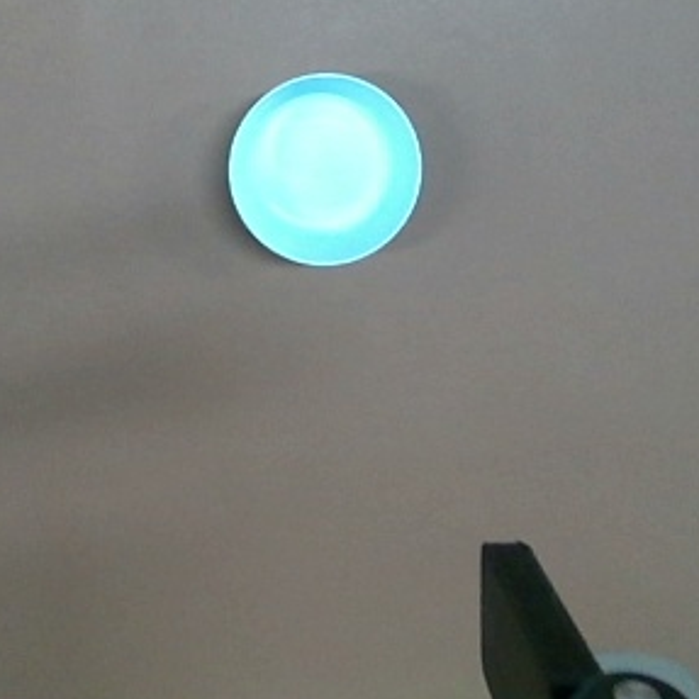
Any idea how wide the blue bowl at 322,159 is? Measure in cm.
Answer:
12 cm.
